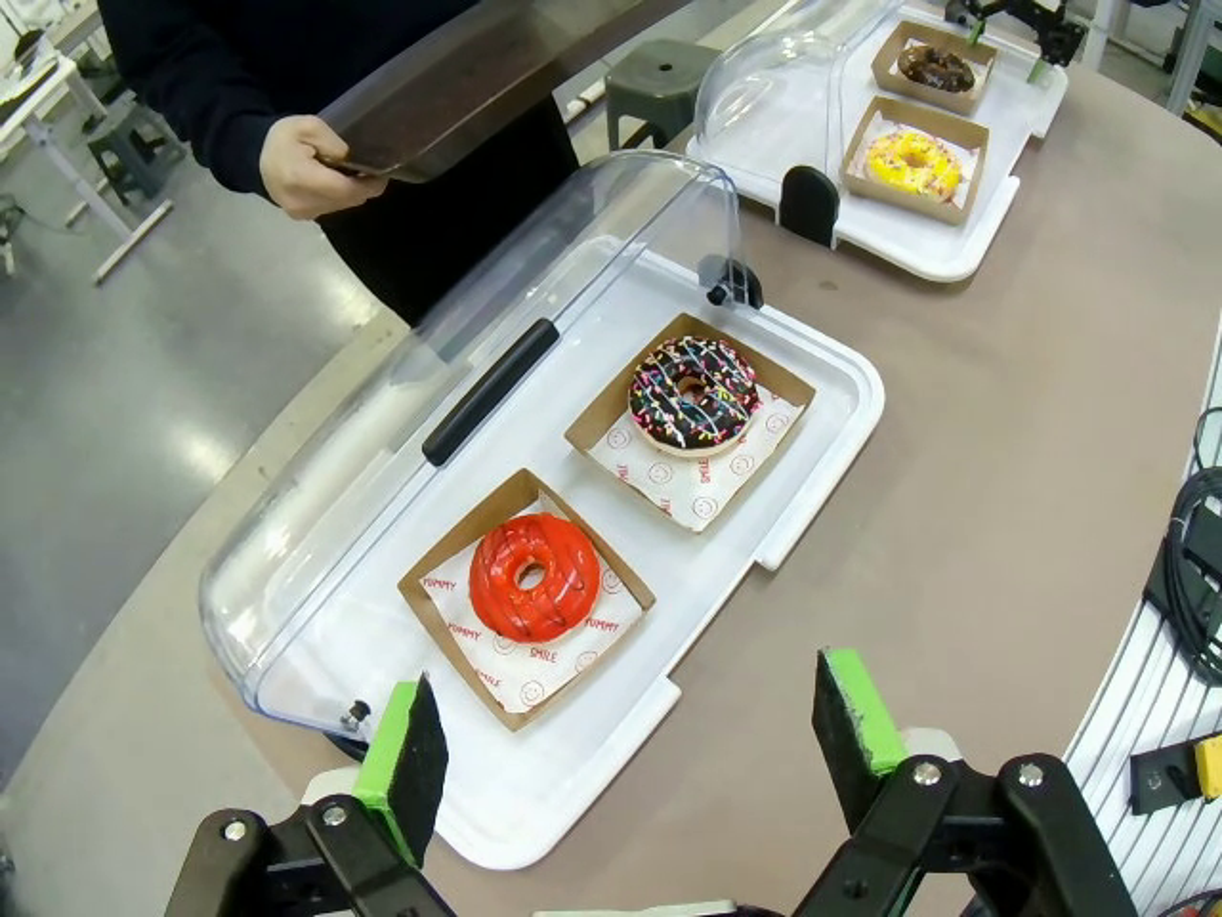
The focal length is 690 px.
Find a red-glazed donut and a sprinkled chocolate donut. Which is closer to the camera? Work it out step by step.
Red-glazed donut: pixel (537, 612), depth ≈ 44.9 cm
Sprinkled chocolate donut: pixel (694, 396), depth ≈ 49.7 cm
Depths: 44.9 < 49.7
Closer to the camera: red-glazed donut
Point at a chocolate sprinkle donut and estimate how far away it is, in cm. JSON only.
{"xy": [936, 67], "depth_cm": 62.3}
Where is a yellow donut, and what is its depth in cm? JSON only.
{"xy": [905, 161], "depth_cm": 57.4}
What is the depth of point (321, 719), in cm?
39.2
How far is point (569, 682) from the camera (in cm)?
44.5
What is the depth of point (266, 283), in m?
2.113
